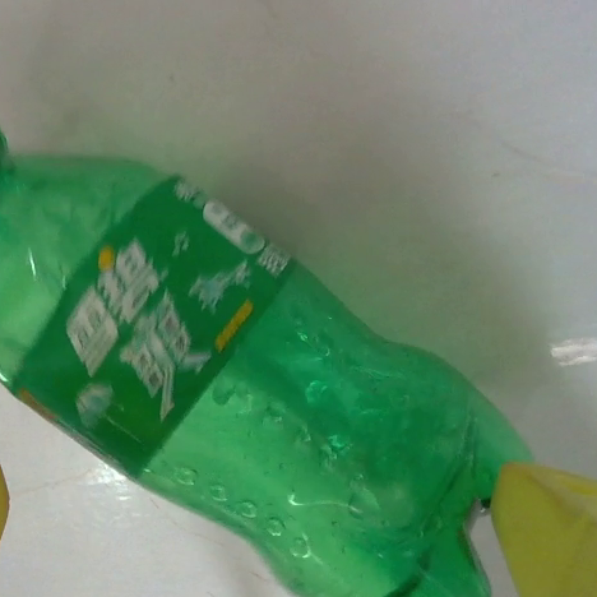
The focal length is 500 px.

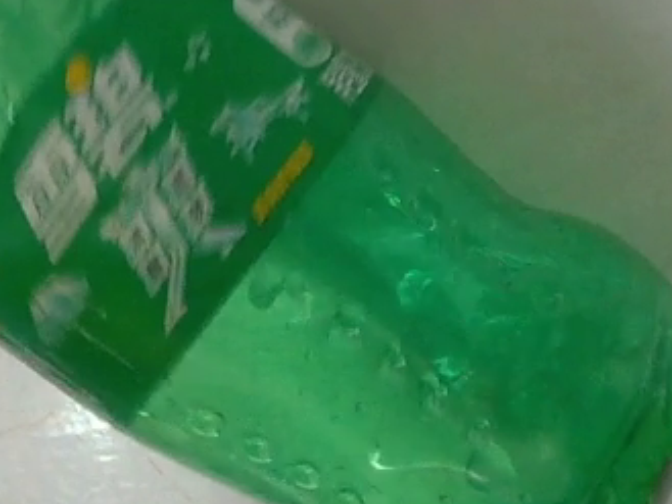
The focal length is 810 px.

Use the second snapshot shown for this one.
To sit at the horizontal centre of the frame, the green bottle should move right.
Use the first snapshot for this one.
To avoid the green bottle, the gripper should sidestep right.
